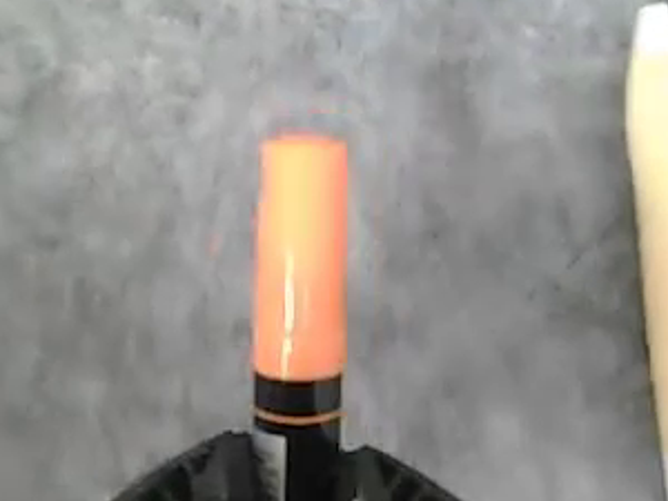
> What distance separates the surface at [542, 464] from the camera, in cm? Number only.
15.9
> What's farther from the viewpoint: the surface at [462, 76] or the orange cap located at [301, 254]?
surface at [462, 76]
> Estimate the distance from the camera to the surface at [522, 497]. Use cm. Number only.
15.9
